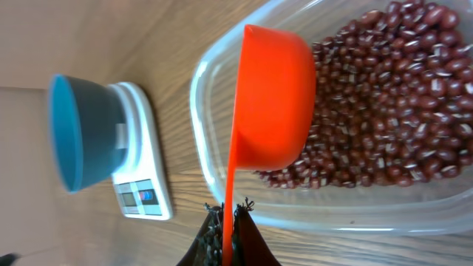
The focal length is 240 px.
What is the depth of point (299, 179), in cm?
16.2
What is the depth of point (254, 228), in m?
0.072
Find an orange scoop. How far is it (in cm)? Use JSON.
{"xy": [275, 94], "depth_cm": 9.9}
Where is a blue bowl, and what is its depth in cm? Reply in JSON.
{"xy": [86, 111], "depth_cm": 28.6}
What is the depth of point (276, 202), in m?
0.220
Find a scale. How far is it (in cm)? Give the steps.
Position in the image: (138, 177)
Edge pixels: (119, 83), (146, 218)
Apparent size = √((146 - 119)² + (218 - 83)²) = 138 px
True size ≈ 21.1 cm
Distance from the camera = focal length × true size / apparent size = 240 × 21.1 / 138 = 36.7 cm
